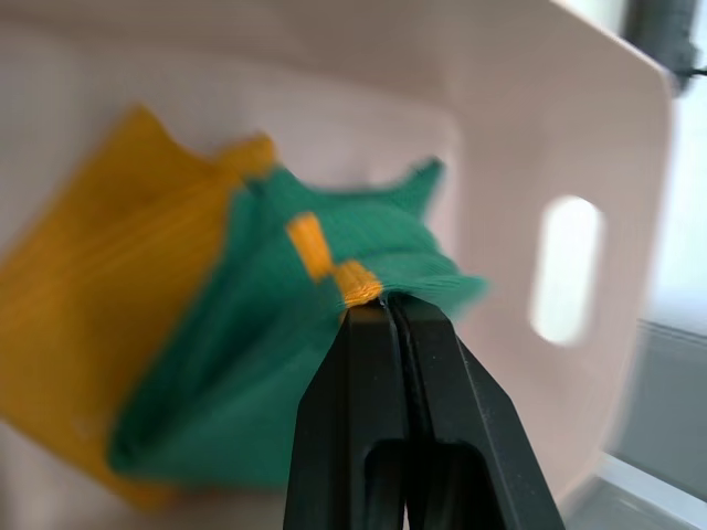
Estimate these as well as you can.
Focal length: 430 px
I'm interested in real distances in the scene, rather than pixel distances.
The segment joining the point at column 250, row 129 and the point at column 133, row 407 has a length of 3.6 inches.
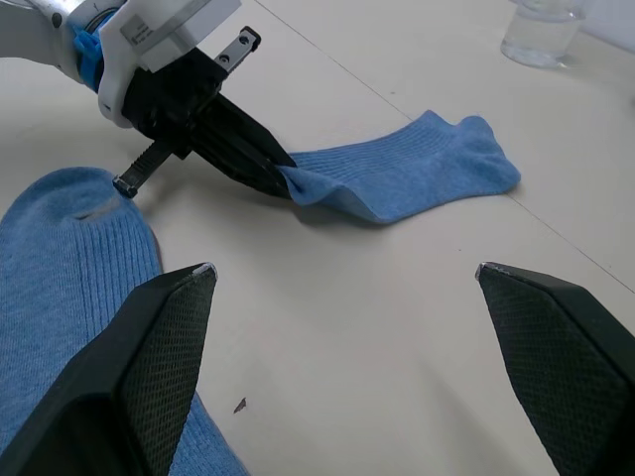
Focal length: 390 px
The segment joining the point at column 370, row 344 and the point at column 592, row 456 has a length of 4.7 inches.
